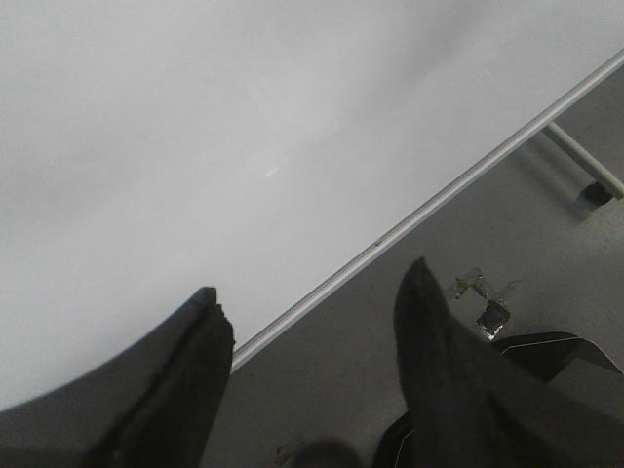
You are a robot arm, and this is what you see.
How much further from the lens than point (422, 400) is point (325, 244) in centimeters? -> 29.5cm
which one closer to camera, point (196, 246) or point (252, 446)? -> point (196, 246)
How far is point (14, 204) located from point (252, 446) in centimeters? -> 92.6cm
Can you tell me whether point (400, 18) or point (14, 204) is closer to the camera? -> point (14, 204)
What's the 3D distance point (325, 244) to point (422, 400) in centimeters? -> 29.6cm
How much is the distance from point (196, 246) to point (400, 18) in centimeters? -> 21.4cm
